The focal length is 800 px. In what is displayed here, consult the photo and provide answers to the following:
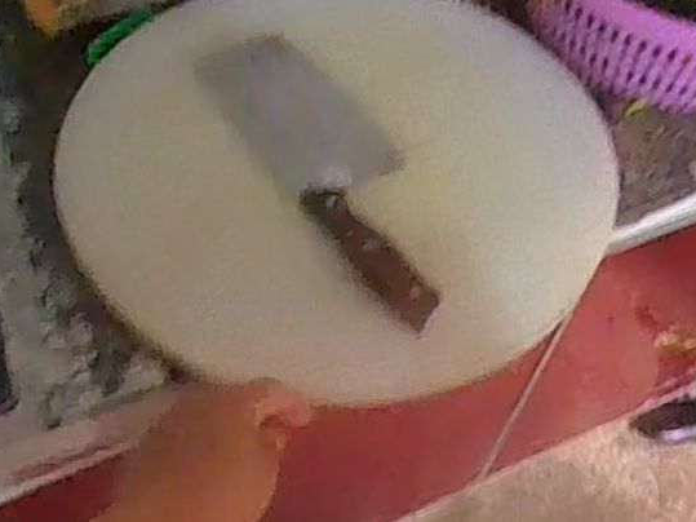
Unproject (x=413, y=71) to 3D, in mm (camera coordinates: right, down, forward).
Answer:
(50, -144, 606)

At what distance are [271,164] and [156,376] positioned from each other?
15.9cm

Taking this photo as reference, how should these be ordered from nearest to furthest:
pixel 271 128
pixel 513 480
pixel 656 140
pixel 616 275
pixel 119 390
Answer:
1. pixel 119 390
2. pixel 271 128
3. pixel 656 140
4. pixel 513 480
5. pixel 616 275

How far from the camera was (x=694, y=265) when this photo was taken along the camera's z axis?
4.394 feet

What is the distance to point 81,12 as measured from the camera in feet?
1.955

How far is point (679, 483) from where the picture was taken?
4.083 feet

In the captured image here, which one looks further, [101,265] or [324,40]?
[324,40]

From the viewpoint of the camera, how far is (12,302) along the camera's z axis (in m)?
0.510

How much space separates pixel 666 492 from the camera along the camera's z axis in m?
1.239

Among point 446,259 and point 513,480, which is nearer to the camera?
point 446,259

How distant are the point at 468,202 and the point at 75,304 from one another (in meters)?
0.272

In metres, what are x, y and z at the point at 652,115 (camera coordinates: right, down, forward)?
(0.234, -0.112, 0.616)

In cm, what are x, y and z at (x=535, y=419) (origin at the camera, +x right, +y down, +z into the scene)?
(32.3, 27.3, 138.2)

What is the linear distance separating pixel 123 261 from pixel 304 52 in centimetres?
21.6

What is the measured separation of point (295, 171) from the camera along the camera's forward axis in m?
0.540

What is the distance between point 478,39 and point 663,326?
898 mm

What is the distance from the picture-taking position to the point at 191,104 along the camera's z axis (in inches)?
21.61

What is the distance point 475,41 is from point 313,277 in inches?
9.64

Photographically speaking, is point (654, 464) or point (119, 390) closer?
point (119, 390)

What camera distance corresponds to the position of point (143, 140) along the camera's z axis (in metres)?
0.531

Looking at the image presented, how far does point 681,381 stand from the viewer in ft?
4.252

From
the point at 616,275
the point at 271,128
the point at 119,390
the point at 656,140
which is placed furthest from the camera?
the point at 616,275

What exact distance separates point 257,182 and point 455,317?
0.516ft
